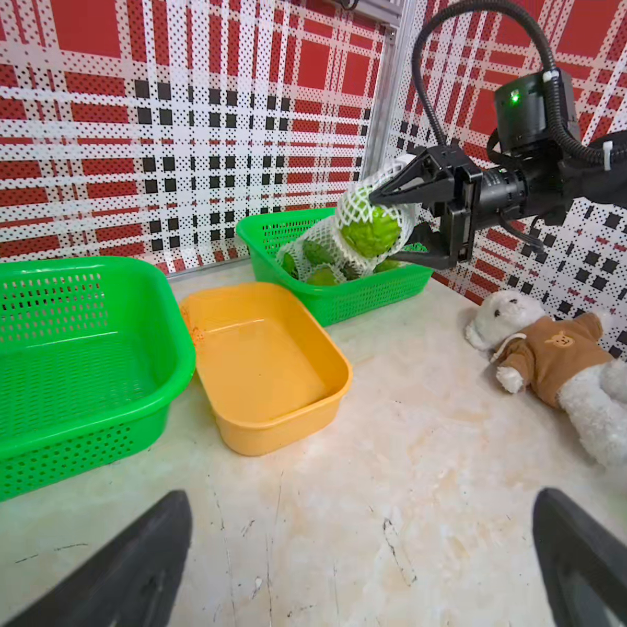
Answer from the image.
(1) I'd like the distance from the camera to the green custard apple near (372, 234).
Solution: Approx. 0.364 m
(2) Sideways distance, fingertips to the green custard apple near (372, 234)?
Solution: Right 0.012 m
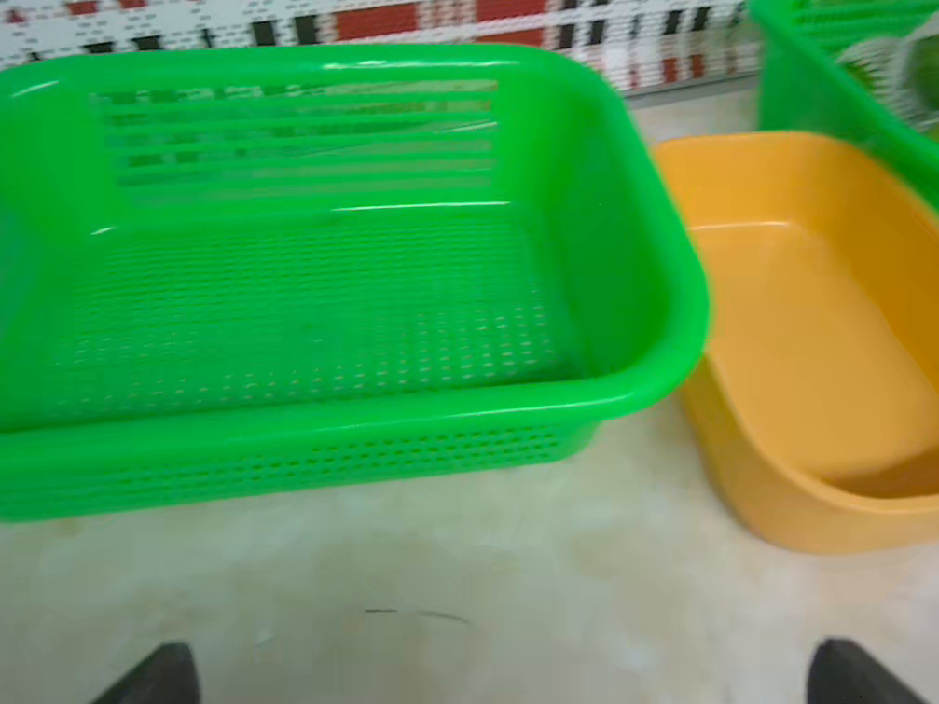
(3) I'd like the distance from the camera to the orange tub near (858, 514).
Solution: Approx. 0.243 m
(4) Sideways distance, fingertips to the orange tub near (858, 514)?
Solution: Right 0.138 m
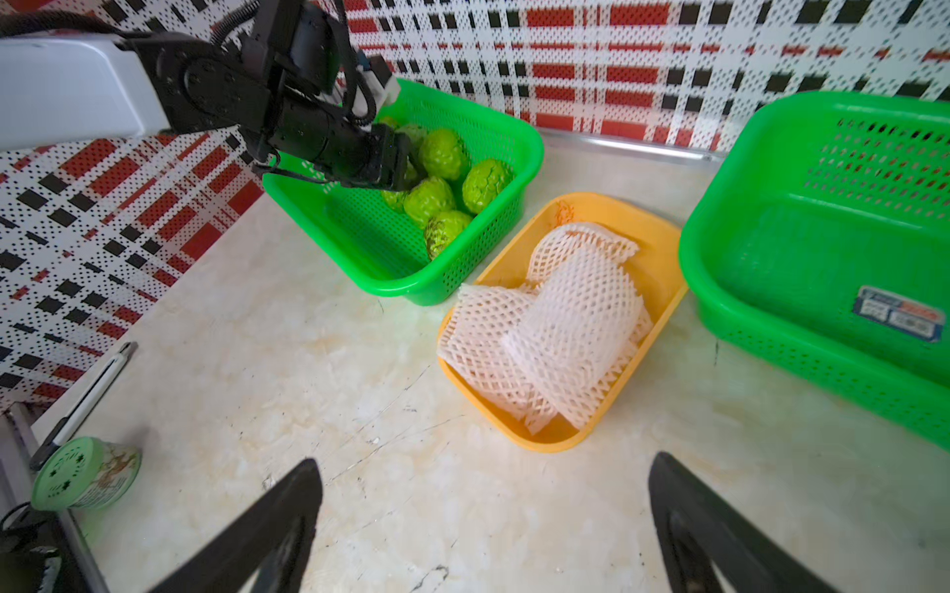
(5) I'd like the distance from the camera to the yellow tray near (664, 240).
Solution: Approx. 0.326 m
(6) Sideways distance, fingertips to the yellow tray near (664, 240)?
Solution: Right 0.179 m
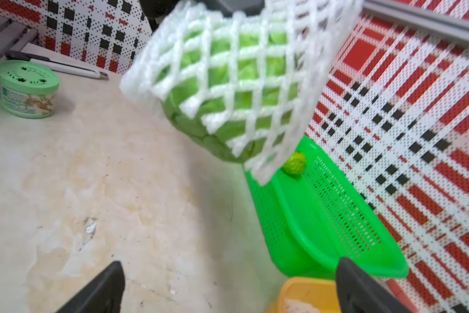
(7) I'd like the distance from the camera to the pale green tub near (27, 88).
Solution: Approx. 0.297 m
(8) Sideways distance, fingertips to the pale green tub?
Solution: Left 0.277 m
